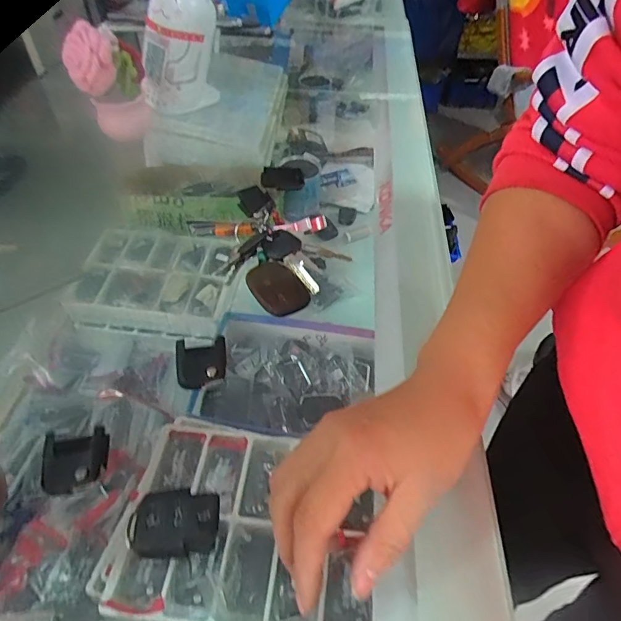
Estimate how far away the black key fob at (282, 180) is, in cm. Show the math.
Edge pixels: (260, 177), (304, 180)
True size ≈ 4.6 cm
Size in the image = √((304 − 260)² + (180 − 177)²) = 44 px
Focal length ≈ 450 px
Depth = focal length × true size ÷ size in the image = 450 × 4.6 ÷ 44 = 47.0 cm
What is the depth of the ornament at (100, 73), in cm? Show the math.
Edge pixels: (77, 19), (146, 133)
True size ≈ 14.3 cm
Size in the image = √((146 − 77)² + (133 − 19)²) = 133 px
Depth = focal length × true size ÷ size in the image = 450 × 14.3 ÷ 133 = 48.4 cm
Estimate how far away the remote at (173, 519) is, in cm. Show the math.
Edge pixels: (128, 524), (219, 524)
True size ≈ 4.8 cm
Size in the image = 219 − 128 = 91 px
Depth = focal length × true size ÷ size in the image = 450 × 4.8 ÷ 91 = 23.7 cm
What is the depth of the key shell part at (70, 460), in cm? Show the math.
Edge pixels: (52, 432), (52, 496)
True size ≈ 3.6 cm
Size in the image = 496 − 432 = 64 px
Depth = focal length × true size ÷ size in the image = 450 × 3.6 ÷ 64 = 25.3 cm
